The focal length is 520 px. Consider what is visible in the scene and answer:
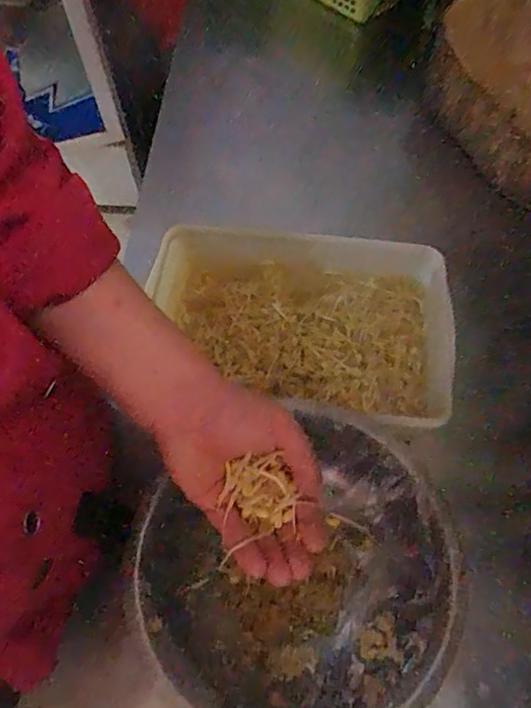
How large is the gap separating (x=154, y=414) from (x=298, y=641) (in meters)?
0.270

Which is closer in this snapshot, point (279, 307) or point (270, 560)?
point (270, 560)

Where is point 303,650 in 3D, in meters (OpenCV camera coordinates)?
(0.035, 0.269, 0.469)

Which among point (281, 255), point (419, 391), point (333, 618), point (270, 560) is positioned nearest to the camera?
point (270, 560)

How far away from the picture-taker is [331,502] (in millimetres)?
521

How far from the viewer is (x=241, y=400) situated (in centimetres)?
36.9

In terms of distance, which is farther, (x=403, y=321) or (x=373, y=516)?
(x=403, y=321)

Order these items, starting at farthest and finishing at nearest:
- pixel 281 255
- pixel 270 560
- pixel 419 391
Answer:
pixel 281 255 > pixel 419 391 > pixel 270 560

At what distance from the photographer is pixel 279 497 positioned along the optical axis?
381 mm

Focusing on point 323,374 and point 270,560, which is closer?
point 270,560

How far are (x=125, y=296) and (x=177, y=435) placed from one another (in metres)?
0.105

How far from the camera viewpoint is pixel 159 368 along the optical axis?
1.202 feet

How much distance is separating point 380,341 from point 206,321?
0.671ft

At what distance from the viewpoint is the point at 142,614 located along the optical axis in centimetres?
41.9

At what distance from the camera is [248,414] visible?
0.368m

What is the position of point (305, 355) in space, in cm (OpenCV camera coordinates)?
(4.5, 0.1, 58.9)

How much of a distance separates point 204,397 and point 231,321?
248 mm

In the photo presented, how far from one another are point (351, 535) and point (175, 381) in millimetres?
263

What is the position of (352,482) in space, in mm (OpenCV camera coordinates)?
(86, 126, 509)

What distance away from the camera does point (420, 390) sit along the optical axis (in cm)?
57.3

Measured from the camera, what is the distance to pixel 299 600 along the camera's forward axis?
0.501 metres

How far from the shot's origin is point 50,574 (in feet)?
1.282

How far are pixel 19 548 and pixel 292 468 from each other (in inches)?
7.81
